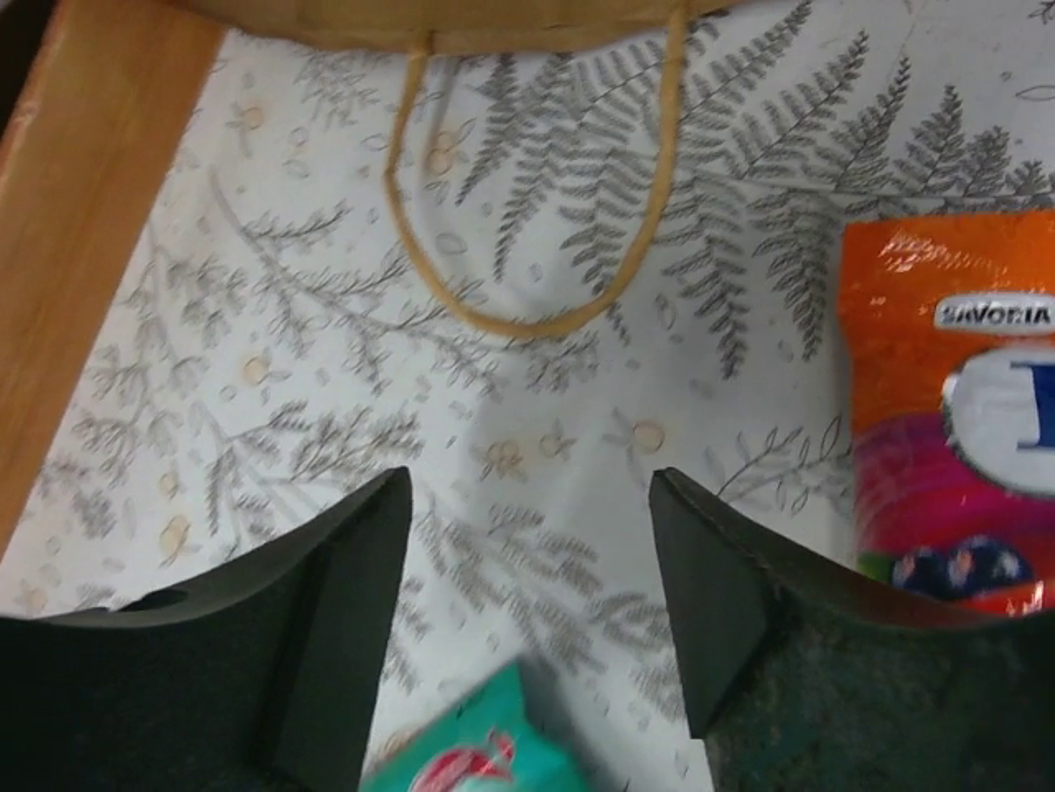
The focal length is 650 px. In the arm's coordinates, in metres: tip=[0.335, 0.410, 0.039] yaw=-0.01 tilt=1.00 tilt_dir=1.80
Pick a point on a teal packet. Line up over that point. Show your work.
Teal packet: pixel (482, 749)
Spot straight below the gripper: (572, 479)
Offset right in the image: about -0.019 m
Offset up in the image: about -0.070 m
Image right, in the arm's axes = (cos(yaw), sin(yaw)) = (cos(-0.01), sin(-0.01)) = (1.000, -0.010)
Image up, in the arm's axes = (-sin(yaw), cos(yaw)) = (0.010, 1.000)
Move = offset right * image right + offset up * image up = -0.019 * (1.000, -0.010) + (-0.070) * (0.010, 1.000) = (-0.020, -0.070) m
Target = tip + move = (0.335, 0.410) + (-0.020, -0.070) = (0.315, 0.340) m
Length of the move = sqrt((-0.020)^2 + (-0.070)^2) = 0.073 m
Lined up already (within 0.02 m)? 0.073 >= 0.02, so no
